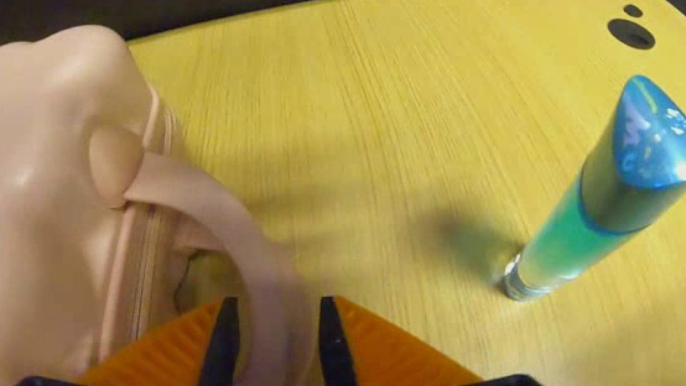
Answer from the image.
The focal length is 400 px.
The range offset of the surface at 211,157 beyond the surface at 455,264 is 39mm.
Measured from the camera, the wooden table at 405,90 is 280mm away.
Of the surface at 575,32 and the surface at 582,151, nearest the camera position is the surface at 582,151.
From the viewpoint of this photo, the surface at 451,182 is 246mm away.
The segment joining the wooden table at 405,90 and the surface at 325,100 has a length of 60mm.
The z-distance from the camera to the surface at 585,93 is 266mm.
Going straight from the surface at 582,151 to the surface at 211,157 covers 263mm.
